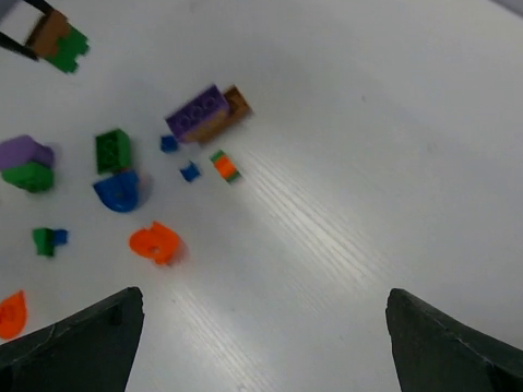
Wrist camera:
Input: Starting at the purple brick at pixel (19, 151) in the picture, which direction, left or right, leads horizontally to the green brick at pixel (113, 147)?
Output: right
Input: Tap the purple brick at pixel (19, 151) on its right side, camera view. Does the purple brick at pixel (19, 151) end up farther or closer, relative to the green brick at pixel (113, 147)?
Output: farther
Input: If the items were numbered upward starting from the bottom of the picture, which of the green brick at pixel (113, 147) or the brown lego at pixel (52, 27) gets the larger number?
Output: the brown lego
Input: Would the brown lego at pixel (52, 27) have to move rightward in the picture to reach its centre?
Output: yes
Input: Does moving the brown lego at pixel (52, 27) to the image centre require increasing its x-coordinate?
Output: yes
